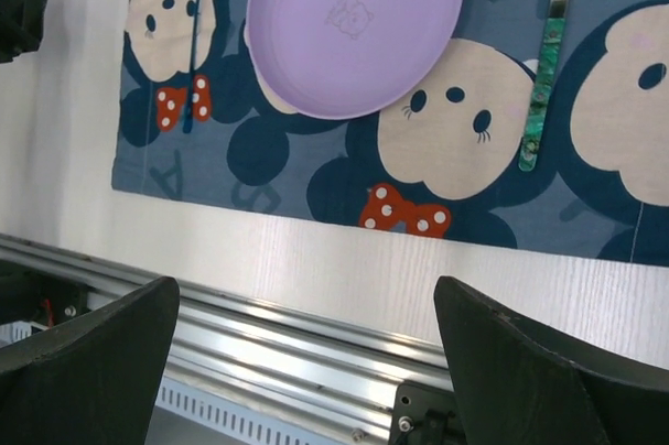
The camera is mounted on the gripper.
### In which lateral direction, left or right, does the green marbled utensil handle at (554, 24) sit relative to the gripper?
right

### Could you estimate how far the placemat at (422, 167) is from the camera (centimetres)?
37.5 cm

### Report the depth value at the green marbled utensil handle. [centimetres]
32.4 cm

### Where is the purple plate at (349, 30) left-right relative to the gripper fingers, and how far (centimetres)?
right: 3.5 cm

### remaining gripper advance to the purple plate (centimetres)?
30.9 cm

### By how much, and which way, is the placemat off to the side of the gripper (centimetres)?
right: 9.7 cm

